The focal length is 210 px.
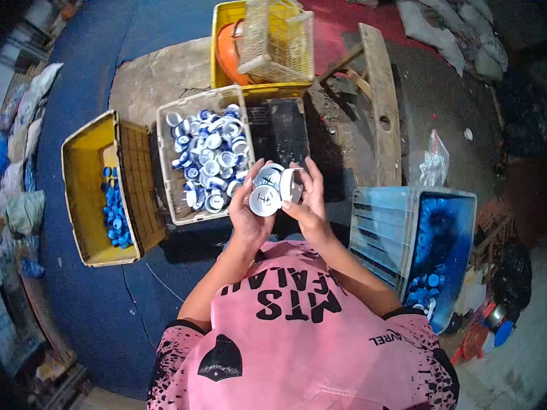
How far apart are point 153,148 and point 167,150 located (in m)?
0.262

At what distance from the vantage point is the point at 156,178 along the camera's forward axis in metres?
0.902

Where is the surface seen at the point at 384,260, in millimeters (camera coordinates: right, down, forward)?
(360, 182, 599)

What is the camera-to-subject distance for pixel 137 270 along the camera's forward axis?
137.3cm

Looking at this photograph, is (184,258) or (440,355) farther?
(184,258)

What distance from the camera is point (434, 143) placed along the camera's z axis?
1399 millimetres

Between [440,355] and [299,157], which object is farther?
[299,157]

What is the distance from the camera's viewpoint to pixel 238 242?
0.381 metres

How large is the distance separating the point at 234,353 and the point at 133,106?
174.1 centimetres

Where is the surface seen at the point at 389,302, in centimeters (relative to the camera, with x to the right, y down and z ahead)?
(23.1, 19.8, 34.4)

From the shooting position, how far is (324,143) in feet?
4.612

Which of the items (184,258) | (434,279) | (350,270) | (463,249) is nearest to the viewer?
(350,270)

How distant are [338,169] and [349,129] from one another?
0.315 metres

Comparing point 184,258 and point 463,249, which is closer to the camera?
point 463,249

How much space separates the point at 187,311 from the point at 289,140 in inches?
29.68

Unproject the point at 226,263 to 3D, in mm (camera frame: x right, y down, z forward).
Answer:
(-90, 110, 382)

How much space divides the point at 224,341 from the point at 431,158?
6.261 feet

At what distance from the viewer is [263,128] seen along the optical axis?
0.873 meters

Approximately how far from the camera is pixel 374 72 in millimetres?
828

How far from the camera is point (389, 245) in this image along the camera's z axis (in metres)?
0.580

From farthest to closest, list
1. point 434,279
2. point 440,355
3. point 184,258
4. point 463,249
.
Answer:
point 184,258 → point 434,279 → point 463,249 → point 440,355

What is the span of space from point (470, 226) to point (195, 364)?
3.108 ft

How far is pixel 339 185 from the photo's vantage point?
1.465 m
